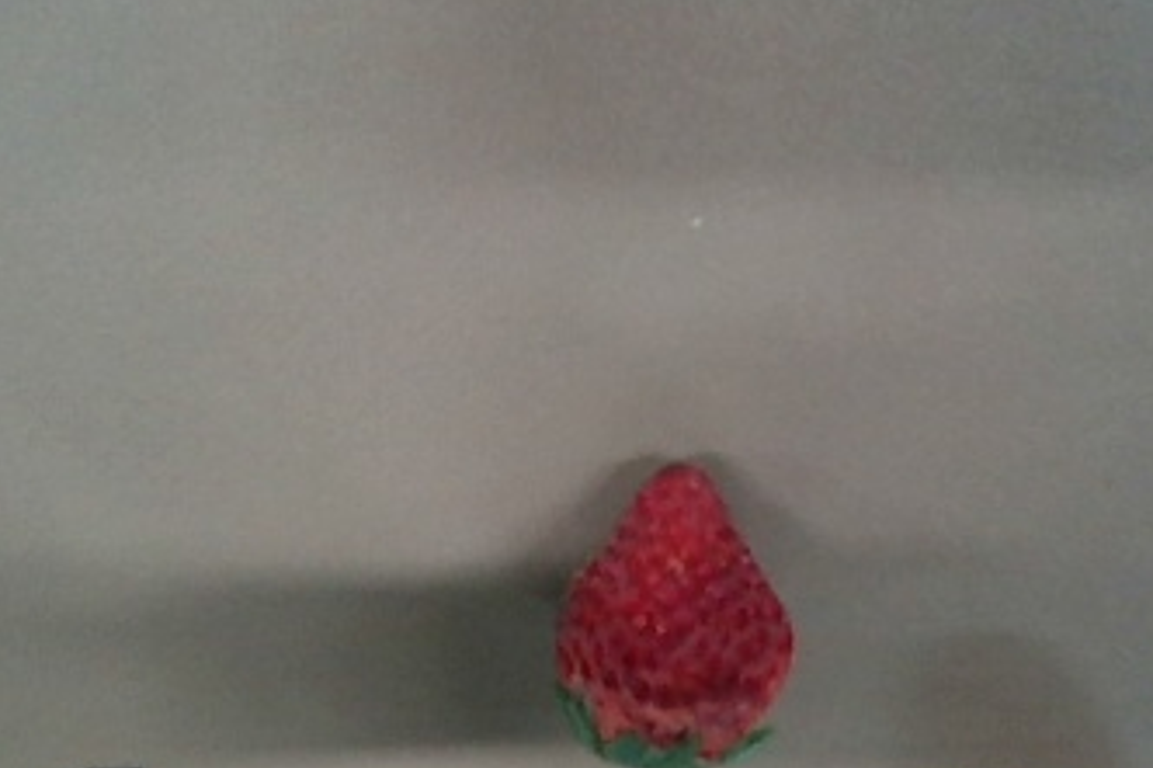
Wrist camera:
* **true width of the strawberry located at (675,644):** 30 mm
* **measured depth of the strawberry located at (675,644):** 168 mm
